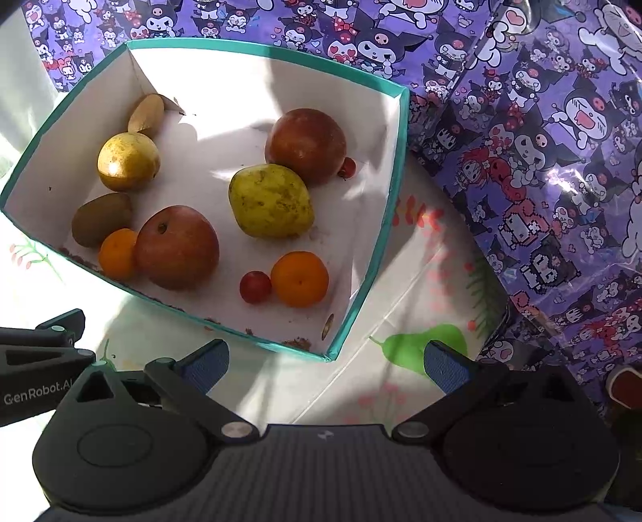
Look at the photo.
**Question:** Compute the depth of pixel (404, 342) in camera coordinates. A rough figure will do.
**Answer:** About 25 centimeters.

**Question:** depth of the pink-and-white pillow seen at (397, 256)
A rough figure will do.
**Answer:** Can't see any pink-and-white pillow.

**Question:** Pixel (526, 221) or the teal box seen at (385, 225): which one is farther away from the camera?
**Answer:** Pixel (526, 221).

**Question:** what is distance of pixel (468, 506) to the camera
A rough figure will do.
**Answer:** About 3 centimeters.

